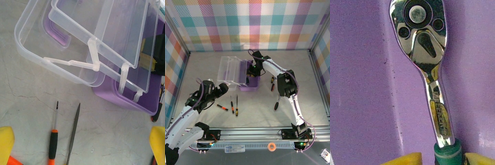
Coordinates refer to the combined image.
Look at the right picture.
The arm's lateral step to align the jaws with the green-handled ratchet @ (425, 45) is 0.4 inches to the left.
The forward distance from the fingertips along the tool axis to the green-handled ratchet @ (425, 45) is 1.1 inches.
